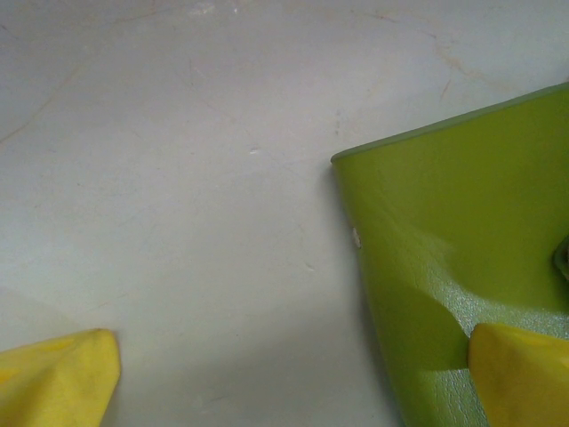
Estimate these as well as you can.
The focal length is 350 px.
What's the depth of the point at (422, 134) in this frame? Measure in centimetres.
8.9
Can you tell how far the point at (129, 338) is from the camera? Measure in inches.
3.7
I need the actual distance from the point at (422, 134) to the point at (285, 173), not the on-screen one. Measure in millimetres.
37
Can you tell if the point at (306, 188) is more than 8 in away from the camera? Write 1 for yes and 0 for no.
0
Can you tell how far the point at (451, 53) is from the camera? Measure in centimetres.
10.1
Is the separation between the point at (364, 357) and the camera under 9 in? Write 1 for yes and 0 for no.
1
